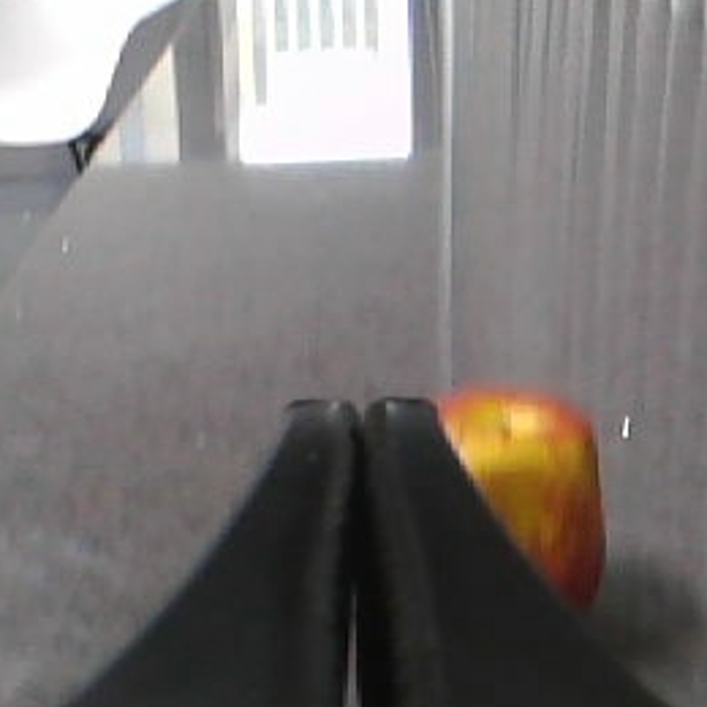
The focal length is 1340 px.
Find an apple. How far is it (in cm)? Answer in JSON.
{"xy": [523, 441], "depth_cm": 39.9}
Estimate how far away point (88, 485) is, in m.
0.522
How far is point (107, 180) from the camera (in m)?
0.989
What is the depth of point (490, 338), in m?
0.664
